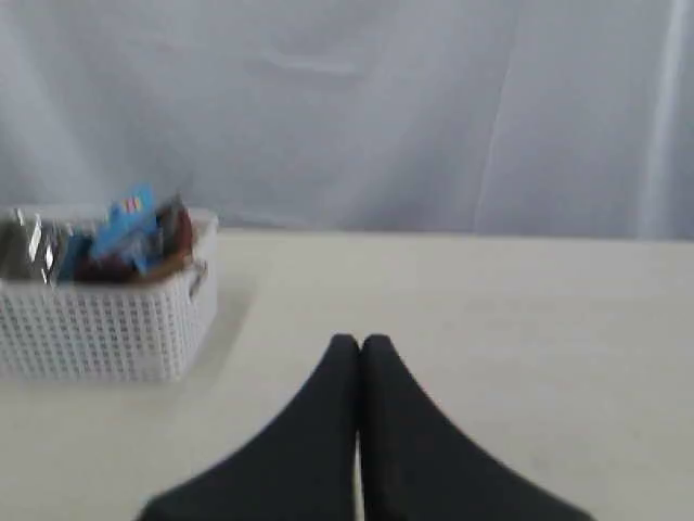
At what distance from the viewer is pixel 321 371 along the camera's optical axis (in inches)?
3.79

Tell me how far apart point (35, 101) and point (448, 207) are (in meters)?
0.718

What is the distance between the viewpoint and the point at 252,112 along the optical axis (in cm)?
90.2

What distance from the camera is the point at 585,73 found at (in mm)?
831

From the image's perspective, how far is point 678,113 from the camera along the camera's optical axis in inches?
33.06

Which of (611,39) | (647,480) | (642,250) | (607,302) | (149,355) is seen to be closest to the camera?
(647,480)

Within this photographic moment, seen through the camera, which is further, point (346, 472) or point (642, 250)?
point (642, 250)

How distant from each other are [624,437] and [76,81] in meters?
0.895

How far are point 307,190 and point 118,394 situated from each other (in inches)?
22.94

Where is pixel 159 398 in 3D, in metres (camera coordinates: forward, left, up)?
(0.426, 0.147, -0.126)

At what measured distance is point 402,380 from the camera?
9.4 cm

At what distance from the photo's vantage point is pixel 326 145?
3.026 feet

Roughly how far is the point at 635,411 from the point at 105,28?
0.865 meters

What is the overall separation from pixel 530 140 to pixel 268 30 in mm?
459

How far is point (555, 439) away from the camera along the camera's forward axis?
1.246ft

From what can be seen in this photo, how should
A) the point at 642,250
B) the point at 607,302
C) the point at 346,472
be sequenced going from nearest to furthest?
the point at 346,472 → the point at 607,302 → the point at 642,250

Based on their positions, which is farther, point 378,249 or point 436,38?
point 436,38

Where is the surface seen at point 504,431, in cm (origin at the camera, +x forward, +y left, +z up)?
(38.7, -11.4, -13.8)

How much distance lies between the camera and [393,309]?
53.1 centimetres

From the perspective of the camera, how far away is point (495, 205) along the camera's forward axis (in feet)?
3.097

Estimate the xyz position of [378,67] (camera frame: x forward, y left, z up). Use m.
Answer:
(0.860, -0.053, 0.276)

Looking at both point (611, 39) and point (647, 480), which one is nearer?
point (647, 480)

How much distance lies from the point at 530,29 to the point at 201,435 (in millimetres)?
732
